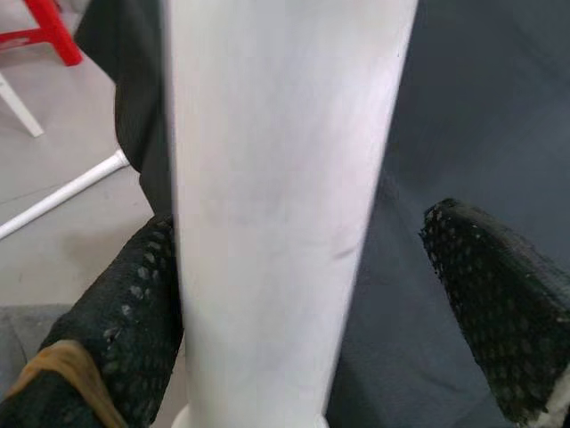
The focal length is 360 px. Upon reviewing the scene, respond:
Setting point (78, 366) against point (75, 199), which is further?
point (75, 199)

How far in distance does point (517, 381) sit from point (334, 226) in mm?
42

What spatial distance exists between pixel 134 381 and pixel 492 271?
6.9 cm

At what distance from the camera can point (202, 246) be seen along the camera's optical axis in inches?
2.47

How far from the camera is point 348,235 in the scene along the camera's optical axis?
0.066 m

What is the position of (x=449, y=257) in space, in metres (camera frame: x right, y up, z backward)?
(0.038, -0.011, -0.084)

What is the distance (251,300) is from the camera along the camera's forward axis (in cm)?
6.3

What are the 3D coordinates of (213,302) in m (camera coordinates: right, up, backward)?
(-0.013, -0.017, -0.065)

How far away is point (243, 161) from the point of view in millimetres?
56

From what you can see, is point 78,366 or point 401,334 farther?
point 401,334

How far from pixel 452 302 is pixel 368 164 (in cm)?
4.4

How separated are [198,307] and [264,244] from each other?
19 mm

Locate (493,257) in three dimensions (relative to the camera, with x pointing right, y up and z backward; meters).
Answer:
(0.040, -0.009, -0.069)

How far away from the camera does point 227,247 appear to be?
0.061 metres

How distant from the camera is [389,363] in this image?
17.5 cm

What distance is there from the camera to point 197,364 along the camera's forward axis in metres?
0.073

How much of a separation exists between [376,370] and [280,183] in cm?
14.9

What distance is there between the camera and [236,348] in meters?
0.067

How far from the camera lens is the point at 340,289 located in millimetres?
71

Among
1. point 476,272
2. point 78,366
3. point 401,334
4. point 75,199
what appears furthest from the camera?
point 75,199

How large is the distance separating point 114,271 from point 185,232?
0.055 ft

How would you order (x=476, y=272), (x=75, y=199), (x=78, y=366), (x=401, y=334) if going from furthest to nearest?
(x=75, y=199) → (x=401, y=334) → (x=476, y=272) → (x=78, y=366)

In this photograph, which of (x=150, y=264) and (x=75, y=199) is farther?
(x=75, y=199)
